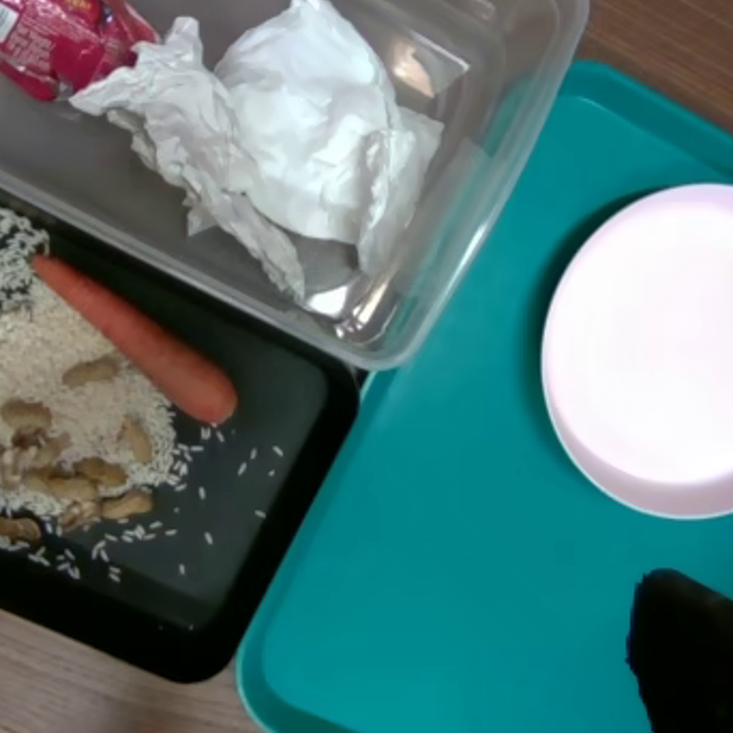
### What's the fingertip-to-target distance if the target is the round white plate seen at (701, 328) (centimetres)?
38.6 cm

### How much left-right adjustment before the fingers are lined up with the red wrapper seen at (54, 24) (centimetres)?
12.1 cm left

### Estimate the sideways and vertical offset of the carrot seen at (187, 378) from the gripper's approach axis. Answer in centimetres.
5.8 cm left; 9.7 cm down

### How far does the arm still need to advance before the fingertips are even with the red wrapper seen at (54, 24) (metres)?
0.303 m

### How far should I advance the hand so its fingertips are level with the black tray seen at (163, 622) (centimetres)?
21.0 cm

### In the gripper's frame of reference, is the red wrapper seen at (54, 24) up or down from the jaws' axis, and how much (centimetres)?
6.6 cm up

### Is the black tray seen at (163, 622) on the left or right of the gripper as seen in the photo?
left

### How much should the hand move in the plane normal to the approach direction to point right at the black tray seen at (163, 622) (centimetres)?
7.7 cm left; 23.6 cm down

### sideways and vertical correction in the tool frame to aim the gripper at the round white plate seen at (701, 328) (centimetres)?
23.1 cm right; 9.3 cm down

